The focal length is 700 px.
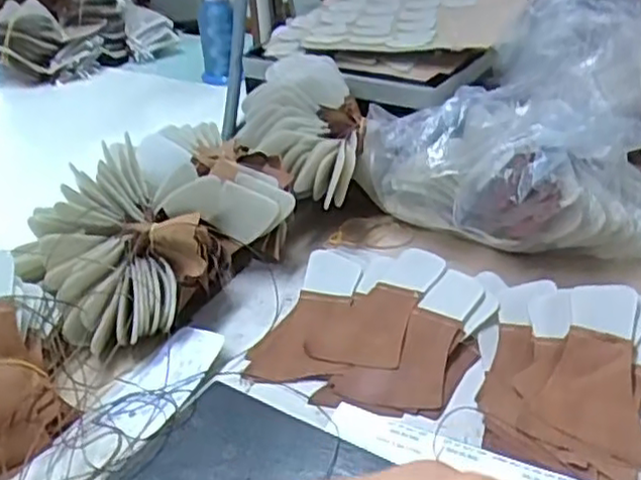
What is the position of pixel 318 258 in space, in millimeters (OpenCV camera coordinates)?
(-2, 17, 638)

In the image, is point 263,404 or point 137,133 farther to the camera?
point 137,133

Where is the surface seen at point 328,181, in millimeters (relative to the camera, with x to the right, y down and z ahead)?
(8, -56, 671)

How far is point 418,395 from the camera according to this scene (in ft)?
1.639

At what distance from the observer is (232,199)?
62.4 cm

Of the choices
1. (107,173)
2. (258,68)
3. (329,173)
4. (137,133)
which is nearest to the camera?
(107,173)

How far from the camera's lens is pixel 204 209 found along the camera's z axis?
0.628 meters

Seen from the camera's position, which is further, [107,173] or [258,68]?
[258,68]

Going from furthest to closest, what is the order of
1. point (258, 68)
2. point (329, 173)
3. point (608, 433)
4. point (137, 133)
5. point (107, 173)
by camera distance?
point (137, 133), point (258, 68), point (329, 173), point (107, 173), point (608, 433)

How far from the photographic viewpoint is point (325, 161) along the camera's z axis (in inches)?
25.86

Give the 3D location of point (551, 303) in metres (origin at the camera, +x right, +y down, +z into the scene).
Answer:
(0.182, 0.050, 0.552)

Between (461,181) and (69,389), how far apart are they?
0.368 m

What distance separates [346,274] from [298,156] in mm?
119

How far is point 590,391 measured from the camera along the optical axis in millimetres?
475

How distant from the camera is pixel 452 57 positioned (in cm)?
71.5

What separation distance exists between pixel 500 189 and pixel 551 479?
0.795ft

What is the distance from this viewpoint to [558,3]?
2.162ft

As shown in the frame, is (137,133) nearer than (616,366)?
No

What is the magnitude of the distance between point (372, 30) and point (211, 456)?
540mm

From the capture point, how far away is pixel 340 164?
64.4 cm

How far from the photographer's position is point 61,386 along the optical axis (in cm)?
51.1

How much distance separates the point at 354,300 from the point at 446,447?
160 mm

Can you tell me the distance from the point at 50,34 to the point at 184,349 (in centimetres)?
61.4
